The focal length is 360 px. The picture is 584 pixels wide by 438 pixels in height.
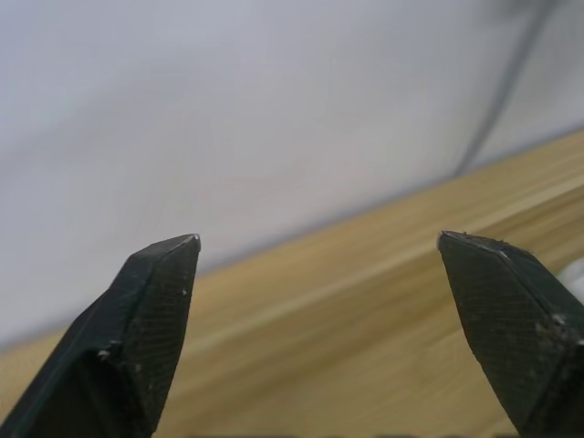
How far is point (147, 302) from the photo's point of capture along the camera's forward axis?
0.067m

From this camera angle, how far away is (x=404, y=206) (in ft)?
0.969

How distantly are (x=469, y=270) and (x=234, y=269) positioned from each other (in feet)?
0.678

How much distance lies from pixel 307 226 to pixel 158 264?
0.755 feet

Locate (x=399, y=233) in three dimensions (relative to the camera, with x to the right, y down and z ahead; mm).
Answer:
(83, 11, 278)

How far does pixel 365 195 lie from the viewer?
0.306 m

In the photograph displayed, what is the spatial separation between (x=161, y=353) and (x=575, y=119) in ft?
1.449

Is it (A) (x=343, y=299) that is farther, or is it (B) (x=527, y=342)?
(A) (x=343, y=299)

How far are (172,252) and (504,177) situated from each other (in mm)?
309

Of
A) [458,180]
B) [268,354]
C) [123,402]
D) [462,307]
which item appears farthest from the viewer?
[458,180]

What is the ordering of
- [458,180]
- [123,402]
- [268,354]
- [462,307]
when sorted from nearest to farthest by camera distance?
[123,402], [462,307], [268,354], [458,180]

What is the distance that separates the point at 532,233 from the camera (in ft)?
0.868

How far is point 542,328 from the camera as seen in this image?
0.062 meters

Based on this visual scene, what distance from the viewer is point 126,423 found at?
2.57 inches

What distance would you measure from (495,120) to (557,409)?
1.002 ft

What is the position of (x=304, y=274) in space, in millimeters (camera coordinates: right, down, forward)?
(9, 41, 263)

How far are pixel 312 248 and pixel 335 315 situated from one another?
2.27 inches

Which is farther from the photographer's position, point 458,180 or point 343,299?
point 458,180

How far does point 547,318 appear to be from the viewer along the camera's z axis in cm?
6.1

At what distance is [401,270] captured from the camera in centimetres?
25.5

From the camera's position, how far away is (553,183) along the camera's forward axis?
295mm

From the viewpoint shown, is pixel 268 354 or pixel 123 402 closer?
pixel 123 402

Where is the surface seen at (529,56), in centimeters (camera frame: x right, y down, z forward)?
(18.0, -12.3, 26.8)
